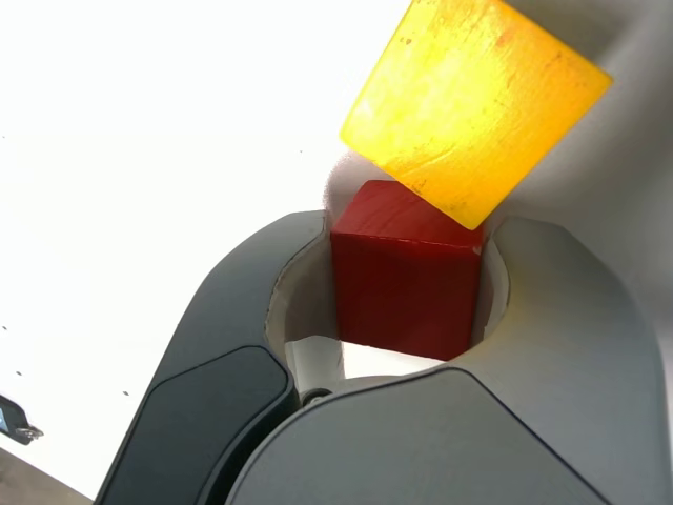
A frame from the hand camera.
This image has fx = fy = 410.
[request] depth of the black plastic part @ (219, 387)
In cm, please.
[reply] 6.8 cm
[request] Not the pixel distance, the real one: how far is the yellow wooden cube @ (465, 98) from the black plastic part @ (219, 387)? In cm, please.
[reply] 7.4 cm
